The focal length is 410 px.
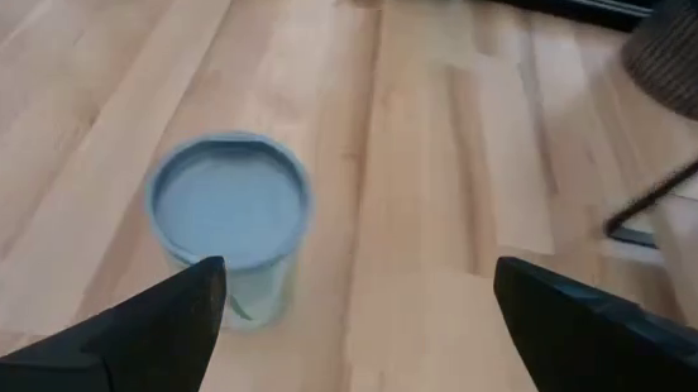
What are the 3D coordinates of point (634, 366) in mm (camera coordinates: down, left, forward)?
(27, -45, 67)

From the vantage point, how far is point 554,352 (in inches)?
3.36

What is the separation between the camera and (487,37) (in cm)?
40.9

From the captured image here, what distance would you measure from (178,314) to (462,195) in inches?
9.52

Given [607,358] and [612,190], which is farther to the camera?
[612,190]

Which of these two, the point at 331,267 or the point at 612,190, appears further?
the point at 612,190

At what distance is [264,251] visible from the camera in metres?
0.15

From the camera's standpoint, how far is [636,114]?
0.39 m

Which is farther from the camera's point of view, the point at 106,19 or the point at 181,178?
the point at 106,19

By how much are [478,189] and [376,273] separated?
0.11 metres

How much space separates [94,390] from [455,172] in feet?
0.90

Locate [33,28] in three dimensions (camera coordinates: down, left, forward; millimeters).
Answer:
(-128, 240, 299)

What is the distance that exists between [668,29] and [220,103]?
0.40m

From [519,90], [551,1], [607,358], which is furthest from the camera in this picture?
[551,1]

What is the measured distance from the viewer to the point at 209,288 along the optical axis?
0.09m

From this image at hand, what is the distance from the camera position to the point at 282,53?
33.7cm

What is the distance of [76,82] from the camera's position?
0.28 meters

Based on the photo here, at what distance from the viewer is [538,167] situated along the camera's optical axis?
0.32 metres

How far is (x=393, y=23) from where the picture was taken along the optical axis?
39.1cm

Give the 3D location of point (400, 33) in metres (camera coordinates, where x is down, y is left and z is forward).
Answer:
(-0.151, -0.047, 0.384)

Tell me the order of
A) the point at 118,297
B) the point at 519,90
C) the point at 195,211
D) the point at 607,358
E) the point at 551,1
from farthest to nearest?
1. the point at 551,1
2. the point at 519,90
3. the point at 118,297
4. the point at 195,211
5. the point at 607,358

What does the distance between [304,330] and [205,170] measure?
0.10 m

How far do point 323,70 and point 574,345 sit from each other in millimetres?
295
